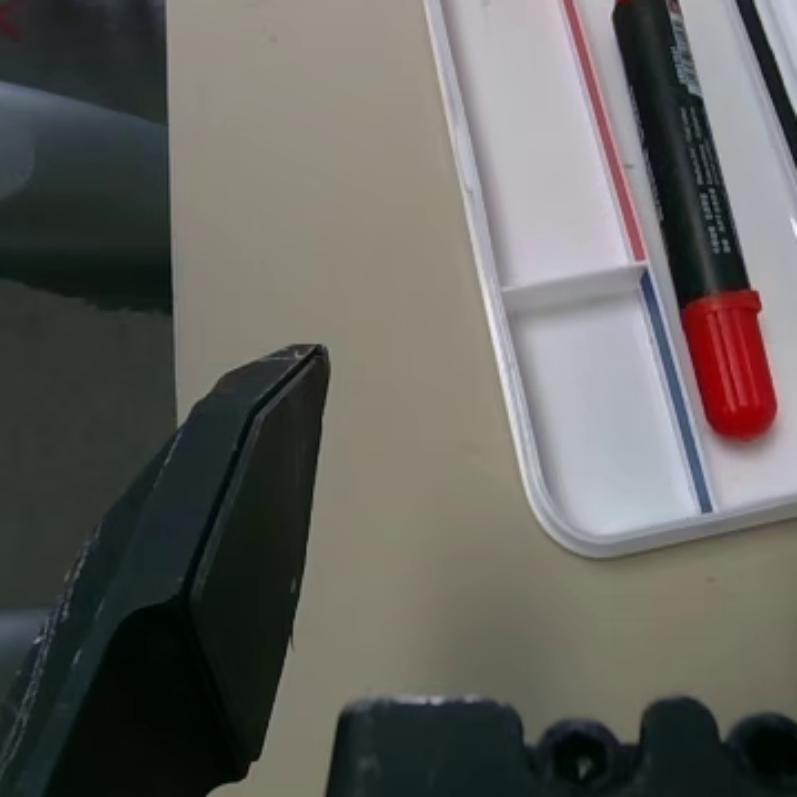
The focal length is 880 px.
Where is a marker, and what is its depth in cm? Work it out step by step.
Pixel: (720, 305)
Edge pixels: (659, 217), (727, 202)
Apparent span = sqrt((727 - 659)**2 + (217 - 202)**2) = 70 px
Real span ~ 1.6 cm
Depth = focal length * real span / apparent span = 880 * 1.6 / 70 = 20.1 cm
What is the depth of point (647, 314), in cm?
21.3
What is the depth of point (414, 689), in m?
0.189
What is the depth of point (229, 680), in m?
0.084
